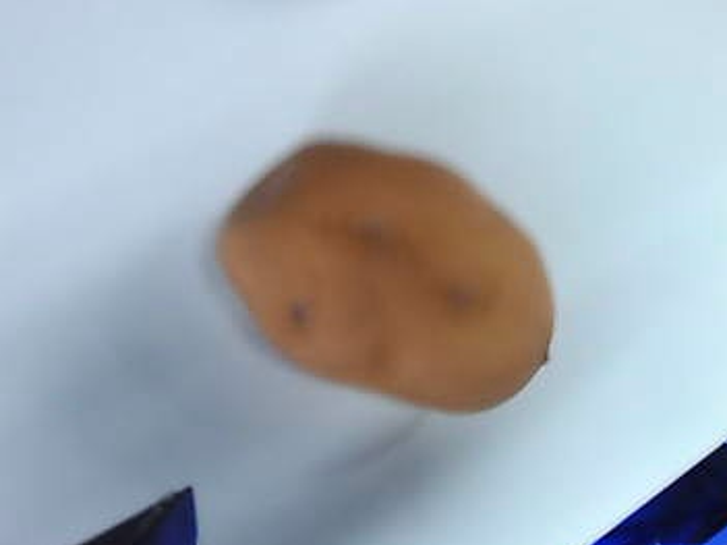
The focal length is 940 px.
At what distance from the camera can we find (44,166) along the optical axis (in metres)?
0.29

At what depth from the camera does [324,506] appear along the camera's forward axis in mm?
276

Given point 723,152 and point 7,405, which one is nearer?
point 7,405

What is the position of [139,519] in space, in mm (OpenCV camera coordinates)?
(-28, 31, 123)

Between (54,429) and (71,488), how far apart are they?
0.02 m

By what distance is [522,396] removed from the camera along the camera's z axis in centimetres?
28.4

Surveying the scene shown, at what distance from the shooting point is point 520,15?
30.9 cm

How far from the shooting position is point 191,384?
28.0 cm

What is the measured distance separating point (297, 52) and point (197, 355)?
0.10 m

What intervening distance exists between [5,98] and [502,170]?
14.9 cm

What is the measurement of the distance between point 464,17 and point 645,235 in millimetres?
91

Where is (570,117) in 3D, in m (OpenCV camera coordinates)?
(0.067, -0.051, 0.304)

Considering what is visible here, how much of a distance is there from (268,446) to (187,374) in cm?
3.1

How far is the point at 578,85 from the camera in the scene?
12.06 inches

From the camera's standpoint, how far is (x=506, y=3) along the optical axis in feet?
1.02

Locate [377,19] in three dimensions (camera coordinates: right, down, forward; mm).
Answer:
(5, -80, 306)

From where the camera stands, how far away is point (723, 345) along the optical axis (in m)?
0.29

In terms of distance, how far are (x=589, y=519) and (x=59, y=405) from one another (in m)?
0.16

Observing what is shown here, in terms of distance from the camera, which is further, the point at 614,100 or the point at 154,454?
the point at 614,100

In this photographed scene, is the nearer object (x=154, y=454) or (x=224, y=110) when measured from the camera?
(x=154, y=454)

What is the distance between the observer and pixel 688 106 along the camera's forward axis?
1.010ft
